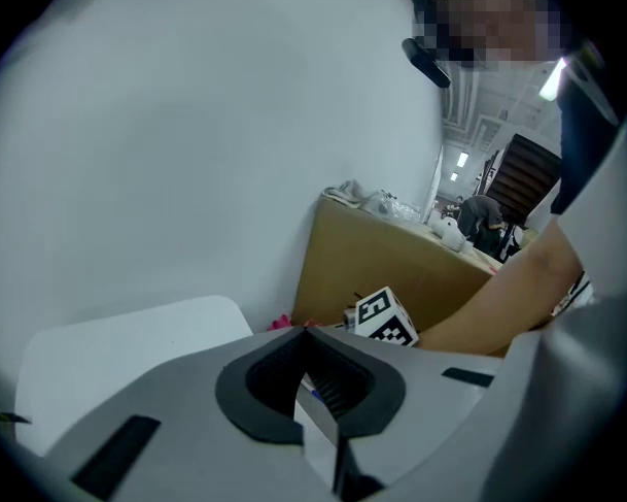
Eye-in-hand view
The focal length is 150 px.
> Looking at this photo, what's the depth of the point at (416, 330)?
307 millimeters
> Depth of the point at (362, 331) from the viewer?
177 millimeters
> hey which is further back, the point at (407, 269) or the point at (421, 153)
The point at (421, 153)
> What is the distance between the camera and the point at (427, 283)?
285 millimeters
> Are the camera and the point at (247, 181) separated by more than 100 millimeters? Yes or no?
Yes
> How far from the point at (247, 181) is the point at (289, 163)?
116 millimeters
